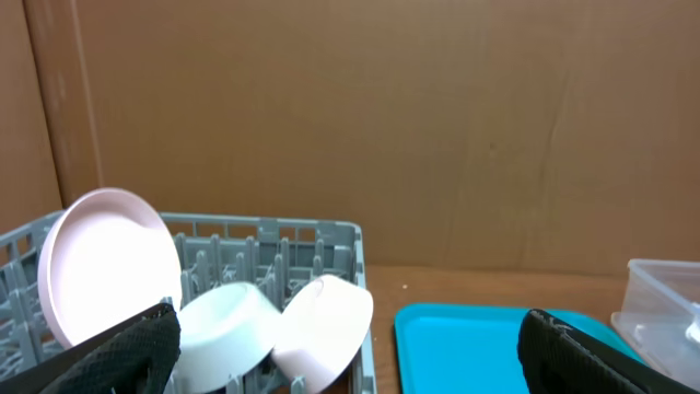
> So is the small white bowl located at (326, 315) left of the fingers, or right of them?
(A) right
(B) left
B
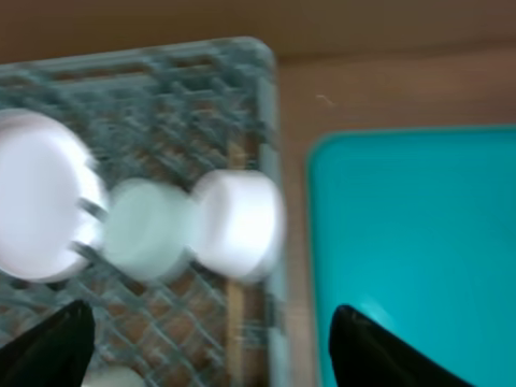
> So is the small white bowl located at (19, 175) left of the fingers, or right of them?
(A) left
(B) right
A
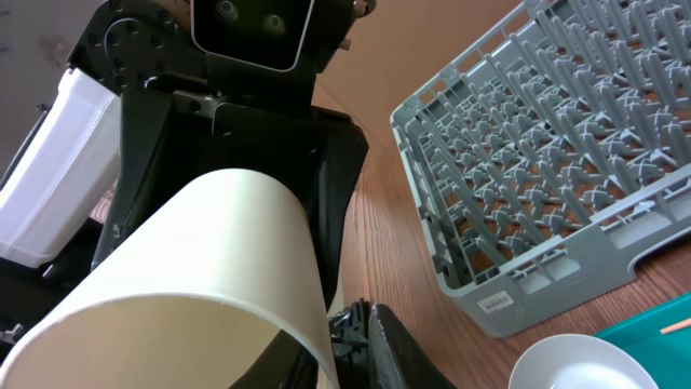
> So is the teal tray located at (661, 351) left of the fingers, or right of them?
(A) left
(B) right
B
